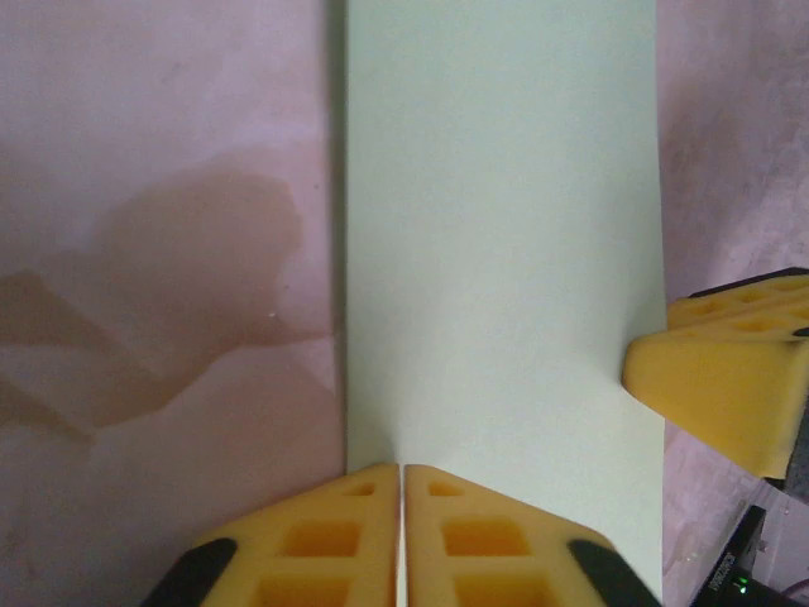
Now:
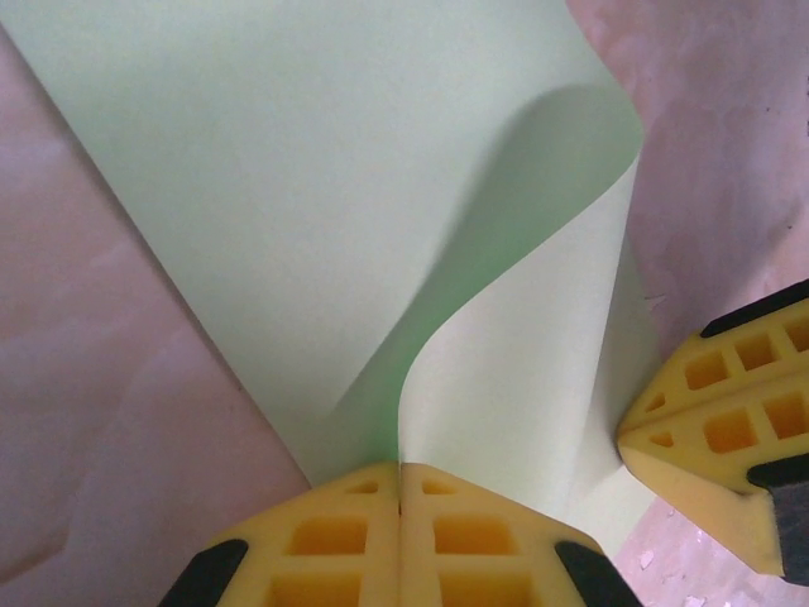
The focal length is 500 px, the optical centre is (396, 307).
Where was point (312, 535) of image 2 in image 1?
on the gripper
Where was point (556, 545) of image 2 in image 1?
on the gripper
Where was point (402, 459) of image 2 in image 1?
moved
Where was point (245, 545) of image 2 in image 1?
on the gripper
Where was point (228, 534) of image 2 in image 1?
on the gripper
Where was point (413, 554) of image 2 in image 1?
on the gripper
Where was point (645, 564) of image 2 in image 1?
hidden
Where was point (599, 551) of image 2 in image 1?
on the gripper
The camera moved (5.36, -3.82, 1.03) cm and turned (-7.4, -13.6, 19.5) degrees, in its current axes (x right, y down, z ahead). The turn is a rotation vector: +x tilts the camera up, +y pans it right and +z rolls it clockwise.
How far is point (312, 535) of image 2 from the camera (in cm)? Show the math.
Same point in image 1: it moves with the camera, so can't triangulate
Depth by eye ≈ 7.2 cm
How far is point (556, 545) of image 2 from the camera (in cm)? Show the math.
Same point in image 1: it moves with the camera, so can't triangulate
Depth by eye ≈ 6.3 cm
